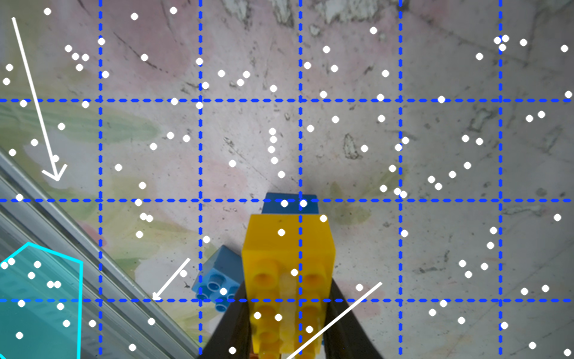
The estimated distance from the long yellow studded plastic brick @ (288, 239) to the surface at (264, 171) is five centimetres.
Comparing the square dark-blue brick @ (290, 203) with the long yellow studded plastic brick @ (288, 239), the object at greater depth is the square dark-blue brick.
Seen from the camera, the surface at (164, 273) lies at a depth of seventeen centimetres.
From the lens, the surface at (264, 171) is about twelve centimetres away.
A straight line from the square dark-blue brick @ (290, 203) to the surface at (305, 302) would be five centimetres long.
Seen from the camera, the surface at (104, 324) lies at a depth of twenty centimetres.
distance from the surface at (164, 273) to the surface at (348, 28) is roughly twenty centimetres
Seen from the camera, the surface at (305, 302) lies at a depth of eight centimetres.
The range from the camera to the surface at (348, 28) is nine centimetres.
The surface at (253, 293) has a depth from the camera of eight centimetres.
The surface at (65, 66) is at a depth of ten centimetres.
